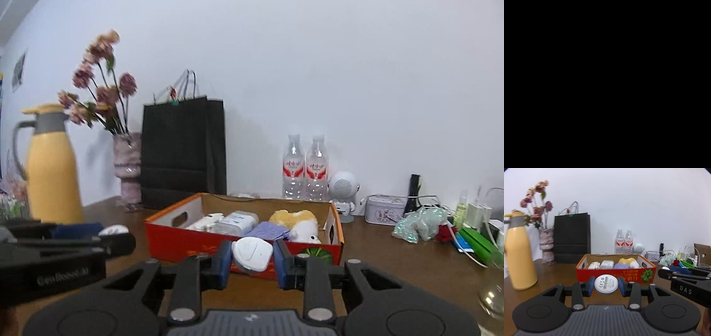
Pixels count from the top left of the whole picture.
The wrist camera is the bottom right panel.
(1) Report the depth value at the spot at (x=569, y=229). In inches, please. Just the number.
Solution: 22.4
(2) Estimate the distance from the camera to the spot at (x=627, y=181). In inches, please. Just the number.
Solution: 23.2
(3) At what distance from the camera does the spot at (x=671, y=251) appear, in inches? Just the number.
Solution: 29.2
(4) the depth at the spot at (x=682, y=259), in inches? Just the number.
Solution: 23.4
(5) Tell me if the spot at (x=628, y=183) is nearer to the camera than 16 in.
Solution: No.
(6) Along the viewing direction, how far away is the spot at (x=588, y=181), in inches? Just the number.
Solution: 23.1
(7) depth from camera for the spot at (x=588, y=208)
In inches, please. Just the number.
Solution: 25.4
